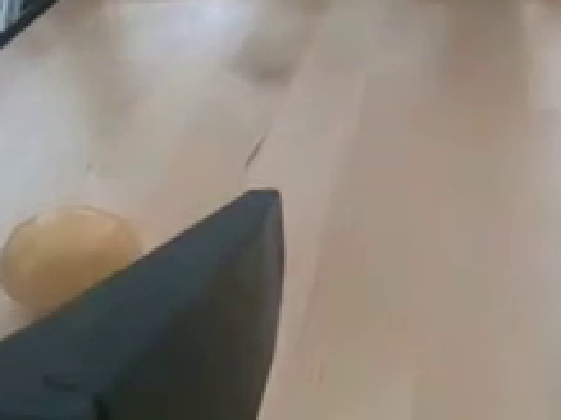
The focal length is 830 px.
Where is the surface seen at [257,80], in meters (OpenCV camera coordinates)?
(-0.013, -0.081, 0.524)

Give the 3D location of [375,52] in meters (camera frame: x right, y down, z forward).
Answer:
(0.062, -0.102, 0.529)

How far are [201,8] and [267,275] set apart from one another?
0.569 meters

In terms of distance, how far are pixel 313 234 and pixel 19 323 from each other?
12.7 cm

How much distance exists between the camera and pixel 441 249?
1.178 ft

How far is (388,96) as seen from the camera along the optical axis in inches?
18.90

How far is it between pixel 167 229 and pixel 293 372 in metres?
0.119

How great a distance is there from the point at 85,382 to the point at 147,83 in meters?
0.496

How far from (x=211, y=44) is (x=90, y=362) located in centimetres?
53.1

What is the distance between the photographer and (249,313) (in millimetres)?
94

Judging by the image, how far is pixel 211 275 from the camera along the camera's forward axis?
8.3cm

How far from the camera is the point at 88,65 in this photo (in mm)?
585

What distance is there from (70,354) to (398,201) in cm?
33.2

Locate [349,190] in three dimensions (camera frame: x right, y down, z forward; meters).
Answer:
(0.035, -0.010, 0.408)

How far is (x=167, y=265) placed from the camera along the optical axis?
0.280ft

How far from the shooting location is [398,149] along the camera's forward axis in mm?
428

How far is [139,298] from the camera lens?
0.078 meters

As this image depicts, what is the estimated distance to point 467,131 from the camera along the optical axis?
431 millimetres
